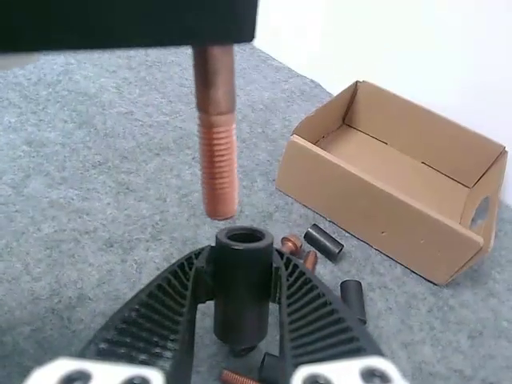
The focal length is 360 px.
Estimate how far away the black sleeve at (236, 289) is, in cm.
12.4
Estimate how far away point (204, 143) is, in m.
0.11
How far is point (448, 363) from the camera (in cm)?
28.4
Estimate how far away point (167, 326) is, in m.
0.09
